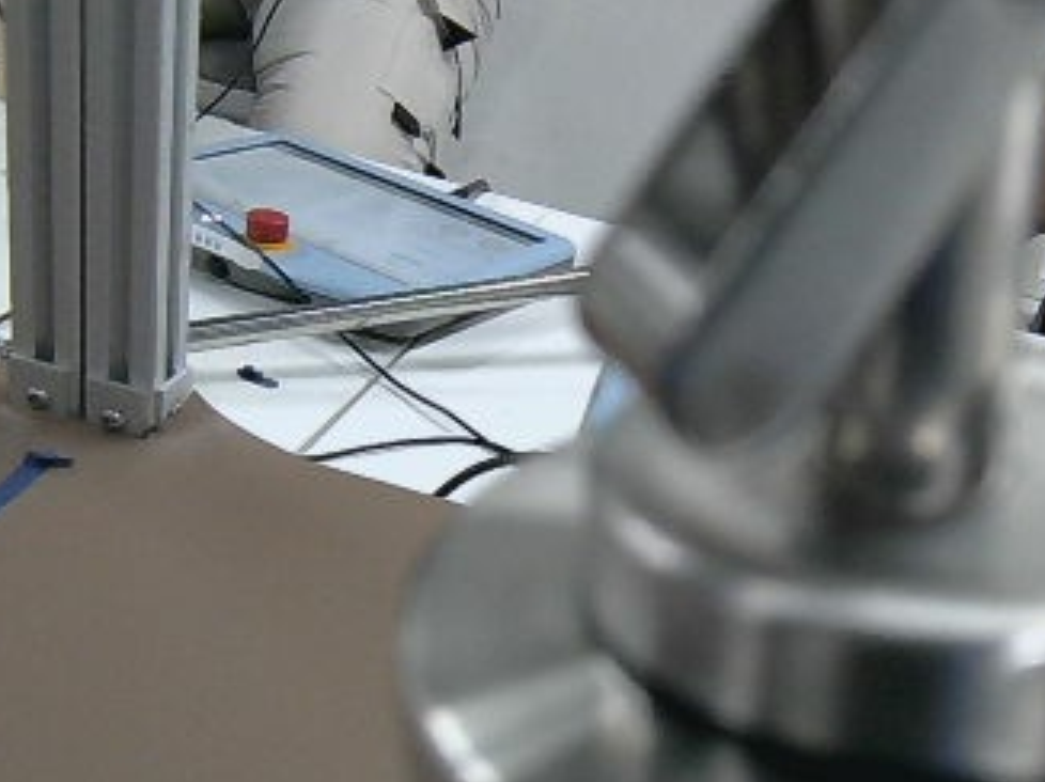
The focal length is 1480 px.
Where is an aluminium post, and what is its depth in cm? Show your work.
Location: (97, 107)
Edges: (8, 112), (193, 112)
Apparent size = 193 − 8 = 185 px
Actual size ≈ 6.7 cm
Depth = focal length × actual size ÷ apparent size = 1480 × 6.7 ÷ 185 = 53.6 cm
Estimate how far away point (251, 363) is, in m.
0.913
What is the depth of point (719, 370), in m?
0.155
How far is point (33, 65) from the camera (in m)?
0.535
